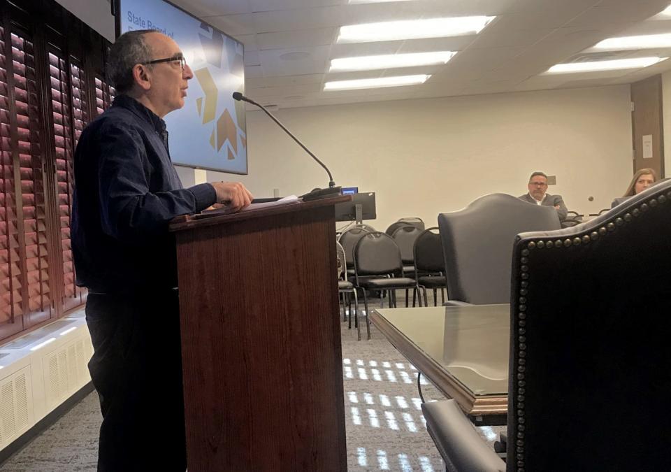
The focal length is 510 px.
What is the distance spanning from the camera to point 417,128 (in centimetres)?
840

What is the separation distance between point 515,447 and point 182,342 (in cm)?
71

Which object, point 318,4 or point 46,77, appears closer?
point 46,77

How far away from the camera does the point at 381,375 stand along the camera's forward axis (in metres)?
3.39

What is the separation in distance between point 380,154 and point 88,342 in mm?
6020

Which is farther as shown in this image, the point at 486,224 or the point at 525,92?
the point at 525,92

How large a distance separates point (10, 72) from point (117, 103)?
5.92 feet

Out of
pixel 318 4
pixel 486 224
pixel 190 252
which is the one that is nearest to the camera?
pixel 190 252

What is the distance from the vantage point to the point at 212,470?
3.44ft

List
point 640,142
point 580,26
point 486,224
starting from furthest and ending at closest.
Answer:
1. point 640,142
2. point 580,26
3. point 486,224

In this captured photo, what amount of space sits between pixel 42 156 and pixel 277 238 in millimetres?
2573

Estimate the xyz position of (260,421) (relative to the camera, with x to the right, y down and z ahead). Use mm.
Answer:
(-160, 393, 1073)

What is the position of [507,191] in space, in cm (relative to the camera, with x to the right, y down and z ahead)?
(284, -73, 837)

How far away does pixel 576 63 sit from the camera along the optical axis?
6688mm

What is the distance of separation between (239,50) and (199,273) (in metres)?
3.21

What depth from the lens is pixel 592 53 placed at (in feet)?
20.4

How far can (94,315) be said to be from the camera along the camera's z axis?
4.16ft

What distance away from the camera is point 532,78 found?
289 inches

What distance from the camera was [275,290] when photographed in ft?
3.61

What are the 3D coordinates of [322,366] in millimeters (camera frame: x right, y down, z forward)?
(-29, 287, 1115)

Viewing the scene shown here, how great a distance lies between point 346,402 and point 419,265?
2.35 m

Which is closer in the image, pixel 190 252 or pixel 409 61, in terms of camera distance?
pixel 190 252

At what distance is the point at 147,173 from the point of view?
1283mm
